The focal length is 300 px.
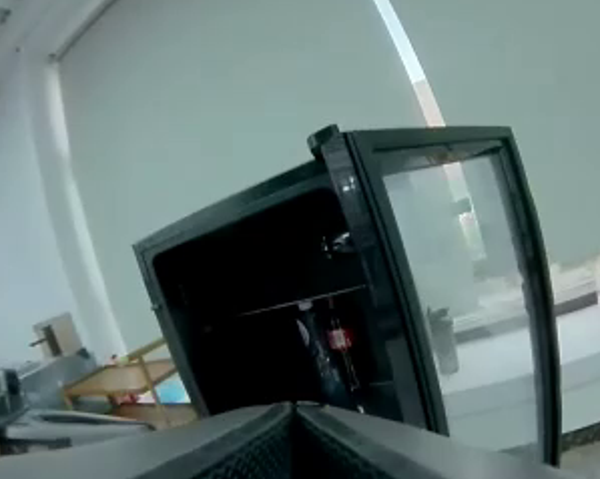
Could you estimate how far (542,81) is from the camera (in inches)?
31.40

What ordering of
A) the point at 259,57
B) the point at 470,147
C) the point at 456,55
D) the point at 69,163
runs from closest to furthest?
the point at 470,147 < the point at 456,55 < the point at 259,57 < the point at 69,163

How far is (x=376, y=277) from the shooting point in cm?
27.8

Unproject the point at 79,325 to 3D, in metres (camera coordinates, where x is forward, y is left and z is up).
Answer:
(1.341, 1.154, -0.446)

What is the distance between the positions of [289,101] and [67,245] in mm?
1357

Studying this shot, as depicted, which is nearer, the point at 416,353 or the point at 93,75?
the point at 416,353

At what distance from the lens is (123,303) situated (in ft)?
4.774

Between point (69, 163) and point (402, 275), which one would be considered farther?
point (69, 163)

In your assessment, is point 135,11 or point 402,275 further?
point 135,11

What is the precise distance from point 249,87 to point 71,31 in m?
1.425

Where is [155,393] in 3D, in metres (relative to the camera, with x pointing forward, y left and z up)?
(0.897, 0.488, -0.522)

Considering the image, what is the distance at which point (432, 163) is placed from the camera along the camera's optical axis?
355mm

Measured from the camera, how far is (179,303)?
0.478m

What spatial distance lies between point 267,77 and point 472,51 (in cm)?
74.2

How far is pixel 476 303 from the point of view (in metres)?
0.379

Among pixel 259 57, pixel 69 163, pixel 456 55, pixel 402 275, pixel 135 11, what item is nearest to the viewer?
pixel 402 275

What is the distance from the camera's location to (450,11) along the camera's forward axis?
0.858 metres

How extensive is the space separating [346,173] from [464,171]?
0.782 feet

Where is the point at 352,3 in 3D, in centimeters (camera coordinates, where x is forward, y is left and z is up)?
(95.7, -19.5, 87.8)

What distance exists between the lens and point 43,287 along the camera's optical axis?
4.700ft

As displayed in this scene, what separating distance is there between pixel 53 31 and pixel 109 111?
82.6 centimetres

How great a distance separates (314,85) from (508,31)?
720mm

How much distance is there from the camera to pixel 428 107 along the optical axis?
3.061ft
